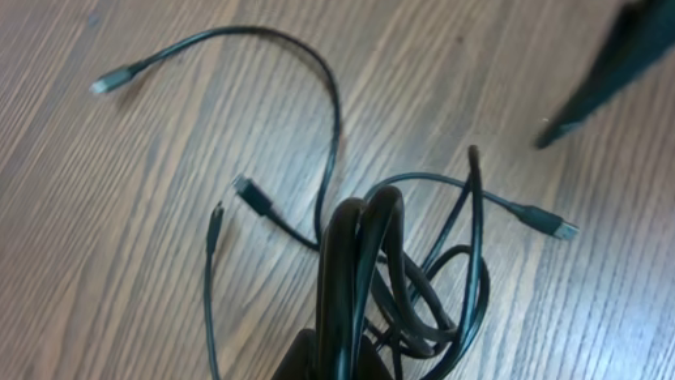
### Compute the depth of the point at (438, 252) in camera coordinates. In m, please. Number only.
0.307

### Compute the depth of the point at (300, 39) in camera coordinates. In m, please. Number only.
0.334

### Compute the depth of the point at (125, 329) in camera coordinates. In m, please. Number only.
0.301

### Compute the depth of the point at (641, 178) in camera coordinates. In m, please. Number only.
0.313

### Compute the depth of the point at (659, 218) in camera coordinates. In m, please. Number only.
0.308

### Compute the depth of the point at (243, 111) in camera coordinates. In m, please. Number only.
0.326

